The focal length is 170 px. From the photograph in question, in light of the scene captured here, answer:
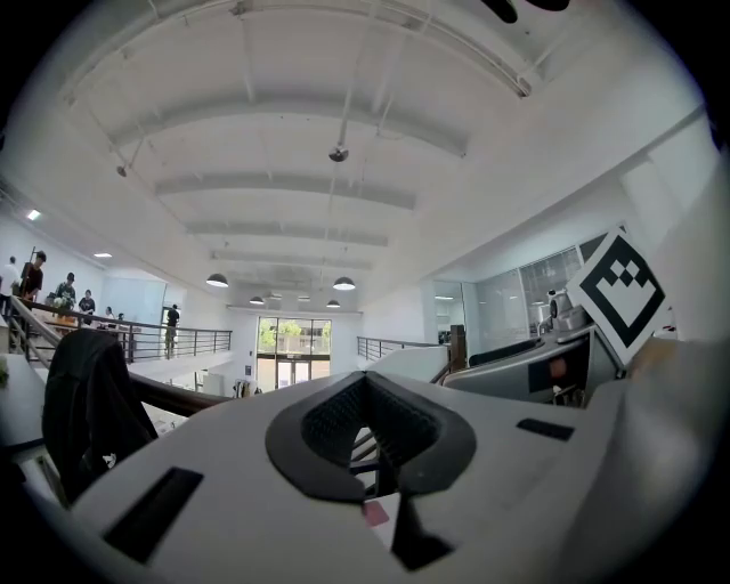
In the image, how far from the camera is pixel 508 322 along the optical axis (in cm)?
314.2

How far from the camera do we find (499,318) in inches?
133.07

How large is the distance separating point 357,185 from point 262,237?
275.6 cm

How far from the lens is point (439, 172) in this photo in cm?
245.9

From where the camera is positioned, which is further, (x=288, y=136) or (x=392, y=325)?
(x=392, y=325)

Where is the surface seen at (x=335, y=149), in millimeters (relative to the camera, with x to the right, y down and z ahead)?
(-278, -1383, 1414)

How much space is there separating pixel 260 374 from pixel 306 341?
2.450m

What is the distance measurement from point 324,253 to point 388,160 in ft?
10.643

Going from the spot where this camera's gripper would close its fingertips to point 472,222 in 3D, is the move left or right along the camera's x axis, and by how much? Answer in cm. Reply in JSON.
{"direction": "right", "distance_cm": 147.8}

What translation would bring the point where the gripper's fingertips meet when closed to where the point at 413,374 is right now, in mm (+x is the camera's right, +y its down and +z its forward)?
(615, 1022, 1891)

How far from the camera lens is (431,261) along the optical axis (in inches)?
115.52

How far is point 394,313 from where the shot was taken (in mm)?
4541

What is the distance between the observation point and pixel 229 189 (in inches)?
97.68

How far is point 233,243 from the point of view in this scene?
3.985m

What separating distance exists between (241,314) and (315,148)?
657.4 cm

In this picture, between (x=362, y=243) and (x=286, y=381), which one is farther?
(x=286, y=381)

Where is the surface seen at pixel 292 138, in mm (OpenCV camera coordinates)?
(-1024, -2170, 1886)

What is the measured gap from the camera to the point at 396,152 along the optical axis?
2.164m

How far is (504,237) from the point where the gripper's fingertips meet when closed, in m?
2.447

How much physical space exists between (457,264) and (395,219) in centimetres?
184.2

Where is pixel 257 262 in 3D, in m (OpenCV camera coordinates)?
(-3.337, -0.841, 4.843)

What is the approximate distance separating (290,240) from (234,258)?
79.31 inches

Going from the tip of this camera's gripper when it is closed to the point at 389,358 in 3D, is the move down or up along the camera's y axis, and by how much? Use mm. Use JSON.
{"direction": "down", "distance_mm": 788}

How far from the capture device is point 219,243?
3.861m

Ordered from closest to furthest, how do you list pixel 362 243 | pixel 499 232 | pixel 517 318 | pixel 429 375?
pixel 499 232 < pixel 429 375 < pixel 517 318 < pixel 362 243

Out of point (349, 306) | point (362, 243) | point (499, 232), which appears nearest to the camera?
point (499, 232)

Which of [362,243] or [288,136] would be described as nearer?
[288,136]
